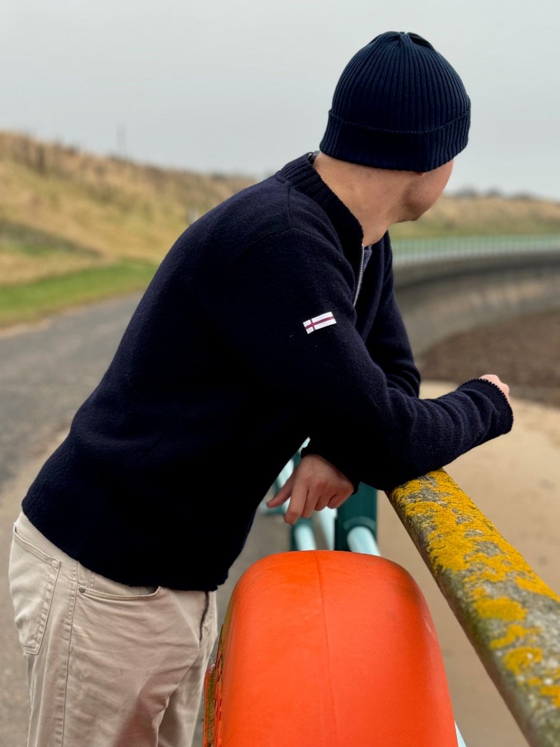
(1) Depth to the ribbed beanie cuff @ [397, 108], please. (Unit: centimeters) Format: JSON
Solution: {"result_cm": 171.7}
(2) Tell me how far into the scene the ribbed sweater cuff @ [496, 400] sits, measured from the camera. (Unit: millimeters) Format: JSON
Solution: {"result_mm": 1886}
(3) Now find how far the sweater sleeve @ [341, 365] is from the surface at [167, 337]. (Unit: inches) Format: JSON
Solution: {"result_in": 10.0}
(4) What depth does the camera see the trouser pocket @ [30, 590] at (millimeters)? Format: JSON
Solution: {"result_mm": 1847}
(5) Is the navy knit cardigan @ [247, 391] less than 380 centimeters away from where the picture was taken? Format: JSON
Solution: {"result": true}
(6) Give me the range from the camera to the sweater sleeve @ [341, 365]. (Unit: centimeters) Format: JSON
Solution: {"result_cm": 161.2}
